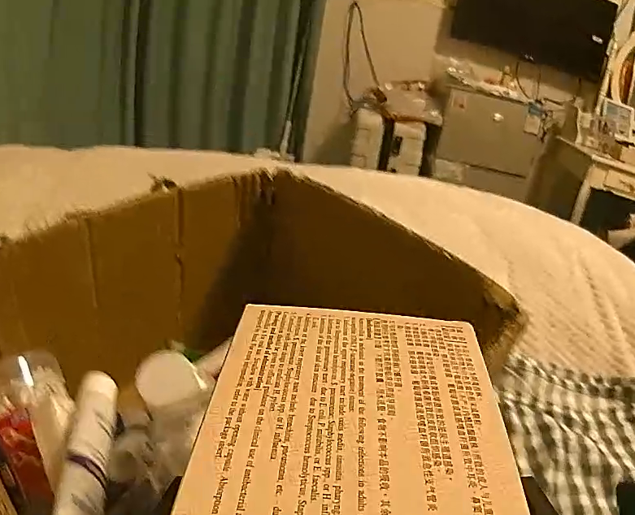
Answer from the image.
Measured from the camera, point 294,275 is 39cm away.
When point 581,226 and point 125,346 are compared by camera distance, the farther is point 581,226.
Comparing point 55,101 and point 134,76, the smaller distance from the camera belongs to point 55,101.
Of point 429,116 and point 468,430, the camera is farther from point 429,116.
